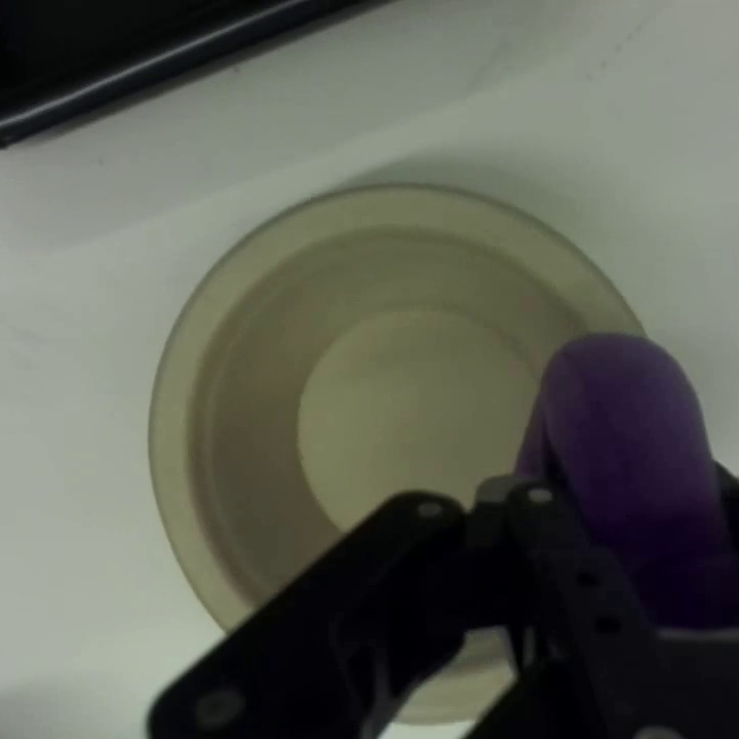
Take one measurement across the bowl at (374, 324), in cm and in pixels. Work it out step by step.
Real size ≈ 14.4 cm
Edge pixels: (152, 476), (579, 252)
Apparent size = √((579 - 152)² + (476 - 252)²) = 482 px
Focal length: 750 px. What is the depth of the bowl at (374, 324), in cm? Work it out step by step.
Distance from the camera = focal length · real size / apparent size = 750 · 14.4 / 482 = 22.4 cm
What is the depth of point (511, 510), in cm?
12.4
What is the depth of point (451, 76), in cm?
24.4
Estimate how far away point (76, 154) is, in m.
0.267
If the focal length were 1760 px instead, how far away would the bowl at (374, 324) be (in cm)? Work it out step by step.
Distance from the camera = focal length · real size / apparent size = 1760 · 14.4 / 482 = 52.6 cm
